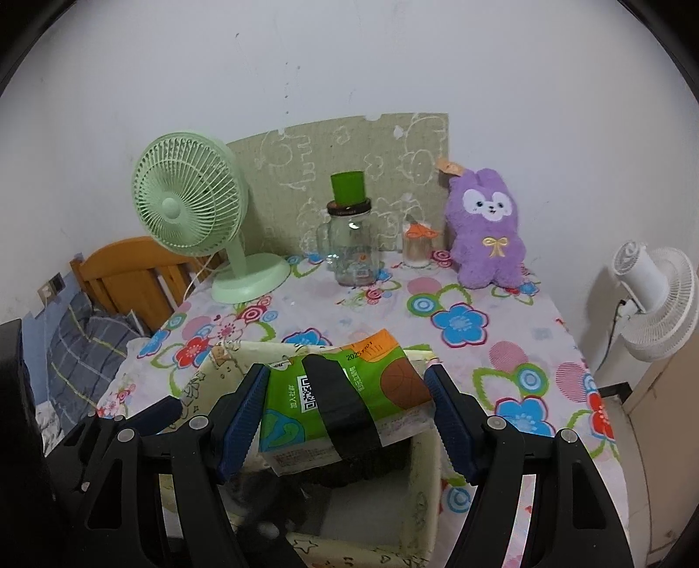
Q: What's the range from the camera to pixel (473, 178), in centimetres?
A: 41.3 centimetres
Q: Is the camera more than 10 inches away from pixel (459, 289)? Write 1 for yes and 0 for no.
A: 1
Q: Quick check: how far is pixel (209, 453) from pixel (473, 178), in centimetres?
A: 51.4 centimetres
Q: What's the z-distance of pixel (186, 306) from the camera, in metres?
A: 0.487 metres
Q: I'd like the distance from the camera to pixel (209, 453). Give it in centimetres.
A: 6.3 centimetres
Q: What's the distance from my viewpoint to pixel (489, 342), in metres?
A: 0.313 metres
